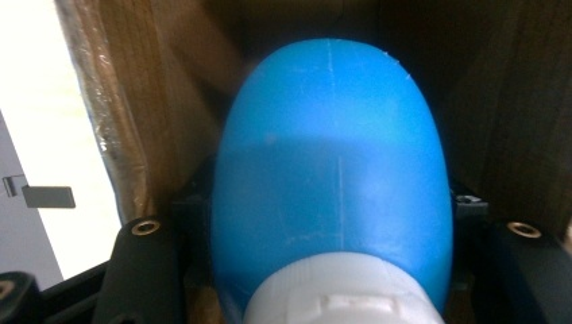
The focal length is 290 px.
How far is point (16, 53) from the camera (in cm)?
22.7
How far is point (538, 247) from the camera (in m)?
0.06
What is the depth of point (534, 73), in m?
0.08
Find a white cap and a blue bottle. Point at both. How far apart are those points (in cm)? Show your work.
White cap: pixel (341, 286), depth ≈ 5.4 cm
Blue bottle: pixel (331, 174), depth ≈ 6.7 cm
Offset in the image plane ≈ 2.0 cm
Depth offset = 6.7 - 5.4 = 1.3 cm
Distance = √(offset in the image plane² + depth offset²) = √(2.0² + 1.3²) = 2.4 cm
